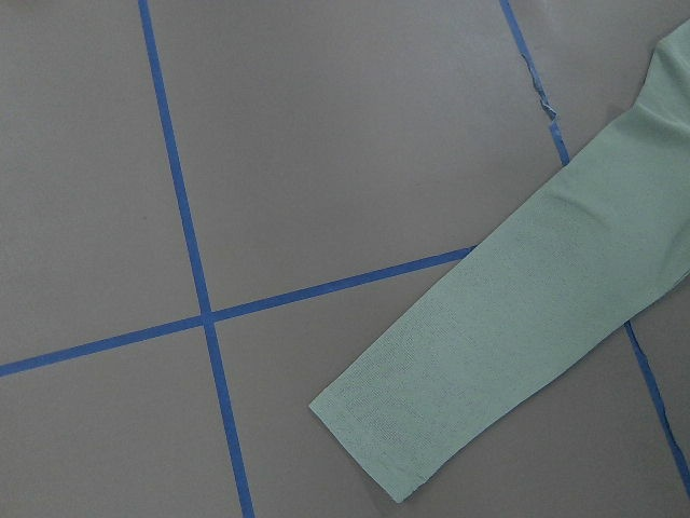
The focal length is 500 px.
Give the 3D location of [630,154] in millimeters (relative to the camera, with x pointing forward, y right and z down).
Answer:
(545, 310, -117)

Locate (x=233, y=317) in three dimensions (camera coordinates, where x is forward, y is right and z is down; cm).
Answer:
(47.8, -10.7, 5.3)

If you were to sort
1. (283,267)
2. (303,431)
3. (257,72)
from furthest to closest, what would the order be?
(257,72) → (283,267) → (303,431)

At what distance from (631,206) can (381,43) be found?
1.056 ft

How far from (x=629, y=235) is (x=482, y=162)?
170 millimetres

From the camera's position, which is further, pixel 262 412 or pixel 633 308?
pixel 633 308

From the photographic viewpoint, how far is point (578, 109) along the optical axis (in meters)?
0.554

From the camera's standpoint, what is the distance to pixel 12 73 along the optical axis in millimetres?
519

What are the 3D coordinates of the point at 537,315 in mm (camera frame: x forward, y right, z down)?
(496, 190, 53)

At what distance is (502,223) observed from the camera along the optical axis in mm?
516

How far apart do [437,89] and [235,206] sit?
0.831ft

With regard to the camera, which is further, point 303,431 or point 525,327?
point 525,327

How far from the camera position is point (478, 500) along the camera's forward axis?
455mm

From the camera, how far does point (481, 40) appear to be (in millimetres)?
568

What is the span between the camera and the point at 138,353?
465 millimetres

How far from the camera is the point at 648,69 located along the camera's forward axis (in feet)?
1.877

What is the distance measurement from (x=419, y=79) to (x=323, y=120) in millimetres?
118

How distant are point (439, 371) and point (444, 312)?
5.7 centimetres

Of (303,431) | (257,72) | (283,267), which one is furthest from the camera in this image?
(257,72)

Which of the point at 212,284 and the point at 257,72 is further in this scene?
the point at 257,72

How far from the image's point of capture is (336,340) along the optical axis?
479 millimetres

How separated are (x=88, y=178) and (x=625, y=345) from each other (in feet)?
1.830

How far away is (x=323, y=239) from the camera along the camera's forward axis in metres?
0.501
